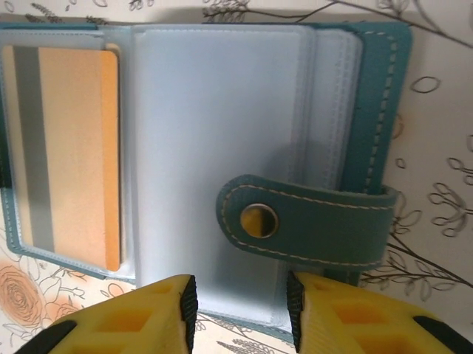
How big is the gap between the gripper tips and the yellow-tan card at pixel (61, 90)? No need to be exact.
95 mm.

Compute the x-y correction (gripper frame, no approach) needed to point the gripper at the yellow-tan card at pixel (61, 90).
66 mm to the left and 56 mm up.

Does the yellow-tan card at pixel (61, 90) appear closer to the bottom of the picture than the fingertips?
No.

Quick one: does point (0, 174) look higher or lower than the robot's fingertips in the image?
Higher.

